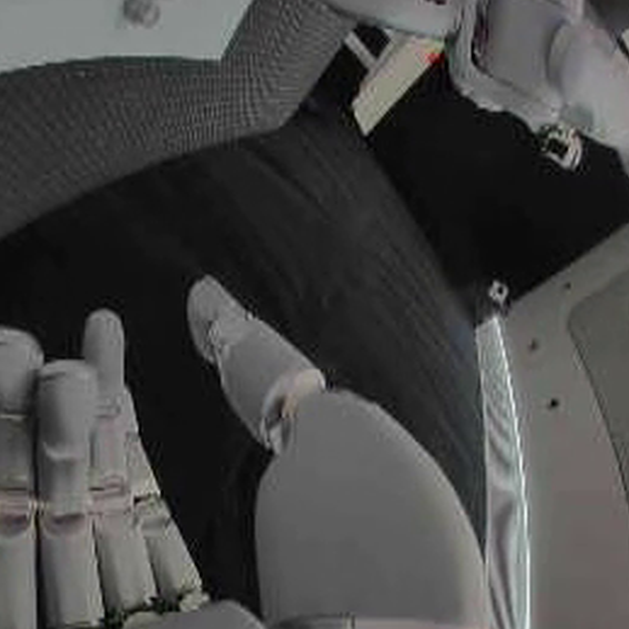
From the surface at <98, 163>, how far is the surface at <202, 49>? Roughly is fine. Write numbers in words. Six inches.
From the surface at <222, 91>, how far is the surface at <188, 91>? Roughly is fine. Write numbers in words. Three inches.
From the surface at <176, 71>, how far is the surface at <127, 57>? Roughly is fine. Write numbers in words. Three inches.
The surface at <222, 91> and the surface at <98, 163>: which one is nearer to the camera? The surface at <98, 163>.
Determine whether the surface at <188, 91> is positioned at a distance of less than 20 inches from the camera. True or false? True.
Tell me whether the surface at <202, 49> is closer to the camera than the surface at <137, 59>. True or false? False.
